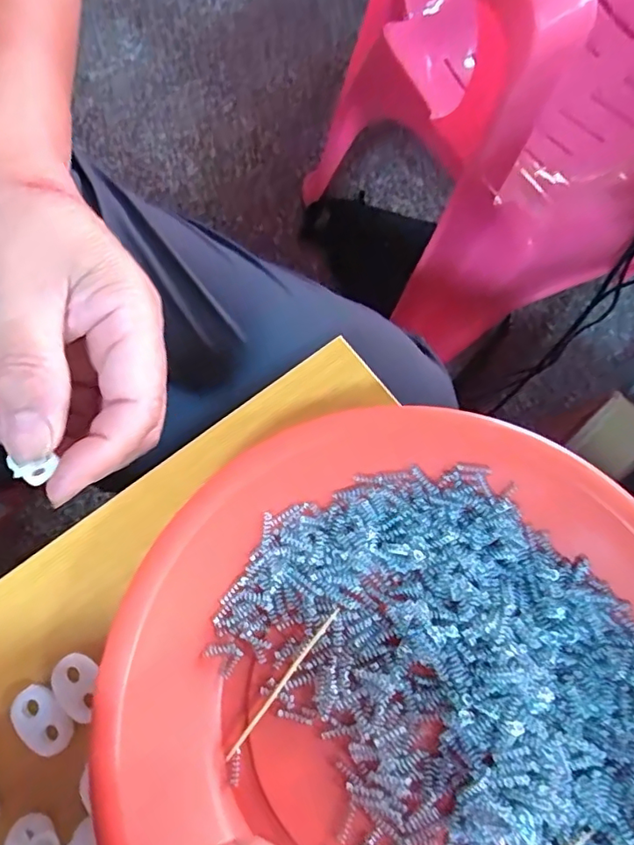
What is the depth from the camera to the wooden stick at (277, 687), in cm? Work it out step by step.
Edges: (337, 609), (225, 762)
True span across the view ≈ 6.3 cm
Span in pixels = √((337 − 225)² + (762 − 609)²) = 190 px
Focal length ≈ 550 px
Depth = focal length × true span / span in pixels = 550 × 6.3 / 190 = 18.2 cm
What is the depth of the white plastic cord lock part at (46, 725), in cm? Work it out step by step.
Edges: (19, 693), (61, 751)
True span across the view ≈ 2.4 cm
Span in pixels = √((61 − 19)² + (751 − 693)²) = 72 px
Depth = focal length × true span / span in pixels = 550 × 2.4 / 72 = 18.3 cm
